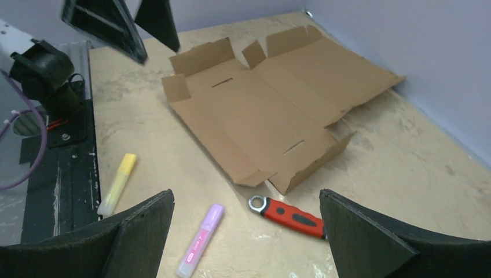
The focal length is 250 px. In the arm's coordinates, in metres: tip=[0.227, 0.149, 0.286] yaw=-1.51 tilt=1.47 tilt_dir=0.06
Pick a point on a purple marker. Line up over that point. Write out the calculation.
Purple marker: at (210, 222)
Where the gripper would land: (241, 275)
Error right in the picture ≈ -0.051 m
Error up in the picture ≈ 0.072 m
Picture right, in the arm's axes = (cos(yaw), sin(yaw)) = (cos(-1.51), sin(-1.51)) = (0.061, -0.998)
Picture up, in the arm's axes = (-sin(yaw), cos(yaw)) = (0.998, 0.061)
Move = error right × picture right + error up × picture up = -0.051 × (0.061, -0.998) + 0.072 × (0.998, 0.061) = (0.069, 0.055) m
Goal = tip + move = (0.227, 0.149) + (0.069, 0.055) = (0.296, 0.204) m
Distance to move = √(0.069² + 0.055²) = 0.088 m
Lined up before moving (within 0.02 m)? 0.088 ≥ 0.02, so no
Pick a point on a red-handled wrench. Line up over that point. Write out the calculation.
Red-handled wrench: at (284, 214)
Where the gripper would land: (241, 275)
Error right in the picture ≈ 0.068 m
Error up in the picture ≈ 0.089 m
Picture right, in the arm's axes = (cos(yaw), sin(yaw)) = (cos(-1.51), sin(-1.51)) = (0.061, -0.998)
Picture up, in the arm's axes = (-sin(yaw), cos(yaw)) = (0.998, 0.061)
Move = error right × picture right + error up × picture up = 0.068 × (0.061, -0.998) + 0.089 × (0.998, 0.061) = (0.093, -0.062) m
Goal = tip + move = (0.227, 0.149) + (0.093, -0.062) = (0.320, 0.087) m
Distance to move = √(0.093² + (-0.062)²) = 0.112 m
Lined up before moving (within 0.02 m)? 0.112 ≥ 0.02, so no
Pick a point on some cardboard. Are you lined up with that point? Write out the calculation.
Cardboard: at (258, 110)
Where the gripper would land: (241, 275)
Error right in the picture ≈ 0.031 m
Error up in the picture ≈ 0.341 m
Picture right, in the arm's axes = (cos(yaw), sin(yaw)) = (cos(-1.51), sin(-1.51)) = (0.061, -0.998)
Picture up, in the arm's axes = (-sin(yaw), cos(yaw)) = (0.998, 0.061)
Move = error right × picture right + error up × picture up = 0.031 × (0.061, -0.998) + 0.341 × (0.998, 0.061) = (0.342, -0.010) m
Goal = tip + move = (0.227, 0.149) + (0.342, -0.010) = (0.569, 0.139) m
Distance to move = √(0.342² + (-0.010)²) = 0.342 m
Lined up (within 0.02 m)? 0.342 ≥ 0.02, so no
